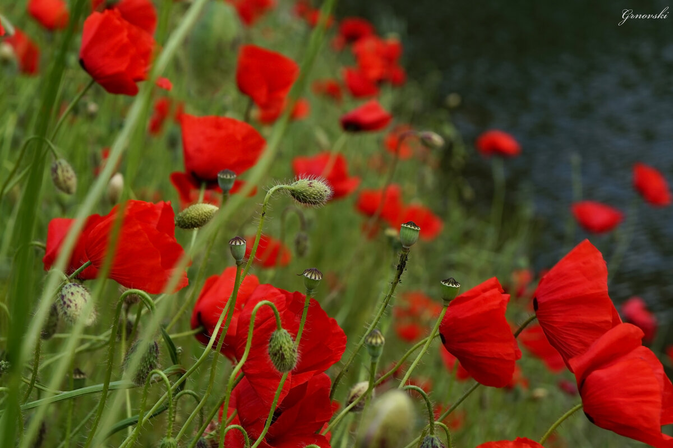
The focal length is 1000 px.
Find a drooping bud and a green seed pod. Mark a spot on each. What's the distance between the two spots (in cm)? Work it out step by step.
Drooping bud: at (310, 191), depth ≈ 42.3 cm
Green seed pod: at (195, 216), depth ≈ 46.1 cm
Gap in the image plane ≈ 5.5 cm
Depth gap = 46.1 - 42.3 = 3.8 cm
Distance = √(gap in the image plane² + depth gap²) = √(5.5² + 3.8²) = 6.7 cm
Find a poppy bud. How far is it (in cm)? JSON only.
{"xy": [144, 361], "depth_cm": 40.6}
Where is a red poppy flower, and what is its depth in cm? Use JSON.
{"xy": [575, 301], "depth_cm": 46.8}
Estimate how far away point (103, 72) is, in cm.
54.7
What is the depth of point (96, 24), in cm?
55.2
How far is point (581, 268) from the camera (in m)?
0.471
